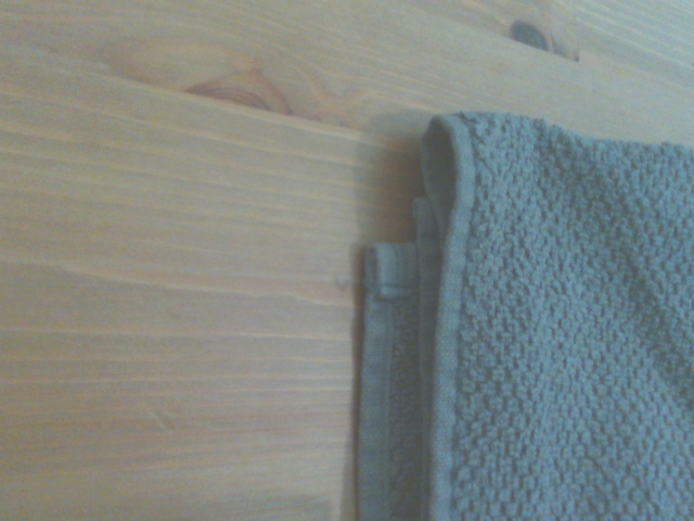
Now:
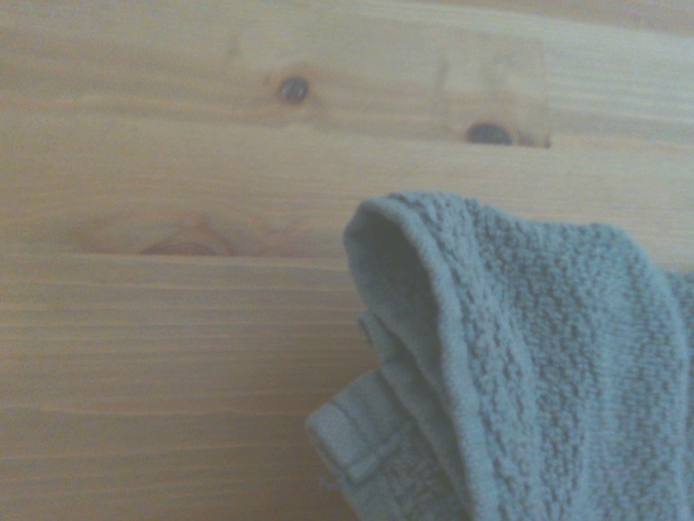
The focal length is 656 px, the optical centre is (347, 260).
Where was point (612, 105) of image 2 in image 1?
[624, 34]
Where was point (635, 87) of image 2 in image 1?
[641, 21]
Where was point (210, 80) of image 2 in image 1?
out of view
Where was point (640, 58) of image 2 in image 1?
out of view
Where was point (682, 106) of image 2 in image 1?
[674, 49]
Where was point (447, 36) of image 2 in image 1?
out of view
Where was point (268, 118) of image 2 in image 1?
out of view
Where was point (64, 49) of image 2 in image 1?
out of view
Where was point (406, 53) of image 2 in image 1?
out of view
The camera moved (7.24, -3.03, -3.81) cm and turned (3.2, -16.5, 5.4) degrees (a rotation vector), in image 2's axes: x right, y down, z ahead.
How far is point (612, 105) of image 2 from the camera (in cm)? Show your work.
Same point in image 1: (624, 34)
Lens distortion: small
Corrected for the turn = (624, 34) rotated by (-3.2, 16.5, -5.4) degrees = (849, -1)
Parallax in x = 849 - 612 = 237 px
Pixels from centre = 849 - 347 = 502 px
Depth = (focal length × move right - pixels from centre × move ahead) / parallax = (656 × 7.24 - 502 × (-3.81)) / 237 = (4749.44 - (-1912.62)) / 237 = 6662.06 / 237 = 28.1 cm
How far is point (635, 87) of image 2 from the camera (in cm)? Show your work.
Same point in image 1: (641, 21)
Lens distortion: small
Corrected for the turn = (641, 21) rotated by (-3.2, 16.5, -5.4) degrees = (870, -20)
Parallax in x = 870 - 635 = 235 px
Pixels from centre = 870 - 347 = 523 px
Depth = (focal length × move right - pixels from centre × move ahead) / parallax = (656 × 7.24 - 523 × (-3.81)) / 235 = (4749.44 - (-1992.63)) / 235 = 6742.07 / 235 = 28.7 cm
